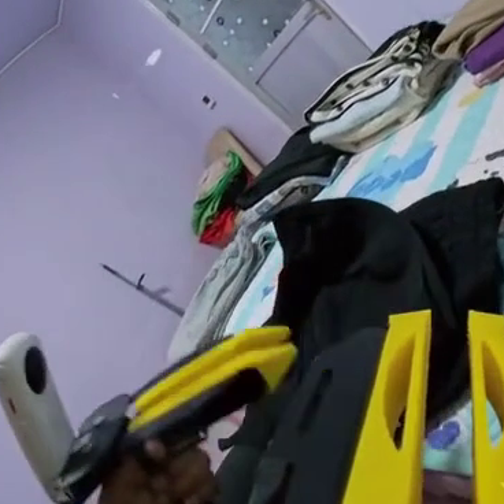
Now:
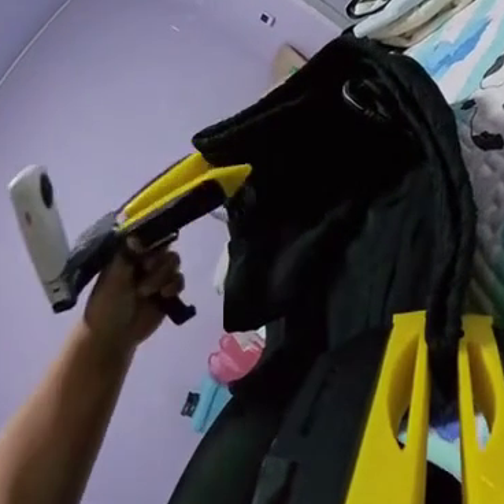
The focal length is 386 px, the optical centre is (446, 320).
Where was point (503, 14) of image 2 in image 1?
[446, 143]
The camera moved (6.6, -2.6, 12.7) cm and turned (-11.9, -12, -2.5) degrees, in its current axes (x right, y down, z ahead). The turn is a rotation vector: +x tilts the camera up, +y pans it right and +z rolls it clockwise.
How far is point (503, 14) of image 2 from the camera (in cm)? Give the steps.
Match in image 1: (446, 143)
Lens distortion: too large to triangulate
Depth ≈ 41.3 cm
